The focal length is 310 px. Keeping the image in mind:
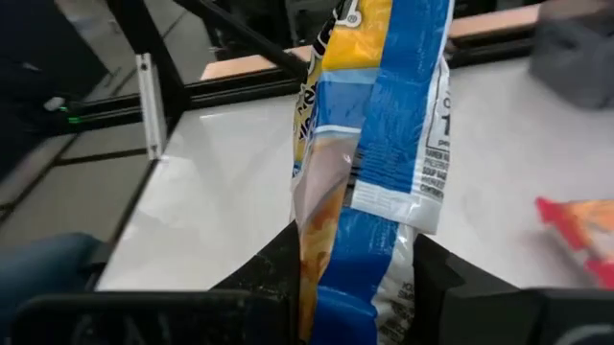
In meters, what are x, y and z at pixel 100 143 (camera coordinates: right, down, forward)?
(-1.446, -0.213, 2.140)

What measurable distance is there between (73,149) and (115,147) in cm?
36.0

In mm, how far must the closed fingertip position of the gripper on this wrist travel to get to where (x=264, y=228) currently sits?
212

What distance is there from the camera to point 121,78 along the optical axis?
9.315 ft

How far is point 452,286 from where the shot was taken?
0.194 ft

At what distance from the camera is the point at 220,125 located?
18.30 inches

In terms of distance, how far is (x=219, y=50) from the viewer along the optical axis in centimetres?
254.6

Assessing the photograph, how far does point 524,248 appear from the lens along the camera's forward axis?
0.824 ft

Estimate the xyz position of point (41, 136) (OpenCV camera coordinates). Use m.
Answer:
(-0.470, -0.066, 0.541)

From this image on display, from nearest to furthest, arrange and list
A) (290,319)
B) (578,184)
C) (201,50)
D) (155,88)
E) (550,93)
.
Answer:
(290,319) → (578,184) → (550,93) → (155,88) → (201,50)

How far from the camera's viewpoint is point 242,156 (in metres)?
0.400

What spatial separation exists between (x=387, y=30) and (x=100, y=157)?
2.355 meters

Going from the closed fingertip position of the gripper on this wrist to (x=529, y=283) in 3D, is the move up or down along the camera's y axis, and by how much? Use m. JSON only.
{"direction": "down", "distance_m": 0.064}

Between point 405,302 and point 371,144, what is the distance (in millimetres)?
38

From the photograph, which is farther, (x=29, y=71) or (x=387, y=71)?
(x=29, y=71)

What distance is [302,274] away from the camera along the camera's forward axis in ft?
0.251

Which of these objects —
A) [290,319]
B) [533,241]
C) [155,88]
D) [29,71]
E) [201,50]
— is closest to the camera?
[290,319]

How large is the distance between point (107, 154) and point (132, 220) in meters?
1.998

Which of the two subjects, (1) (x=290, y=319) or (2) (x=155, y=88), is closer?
(1) (x=290, y=319)

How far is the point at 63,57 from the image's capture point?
2.493 meters

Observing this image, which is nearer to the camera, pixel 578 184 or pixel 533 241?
pixel 533 241

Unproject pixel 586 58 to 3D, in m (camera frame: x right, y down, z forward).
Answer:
(0.301, -0.125, 0.333)

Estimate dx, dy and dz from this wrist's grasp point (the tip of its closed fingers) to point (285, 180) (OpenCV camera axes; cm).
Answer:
(-3.6, -1.1, 24.5)

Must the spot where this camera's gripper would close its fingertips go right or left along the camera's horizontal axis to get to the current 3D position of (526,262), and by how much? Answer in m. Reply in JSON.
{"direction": "right", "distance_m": 0.162}

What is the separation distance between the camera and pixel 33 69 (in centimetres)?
50.6

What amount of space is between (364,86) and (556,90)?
42.7cm

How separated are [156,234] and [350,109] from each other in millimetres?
313
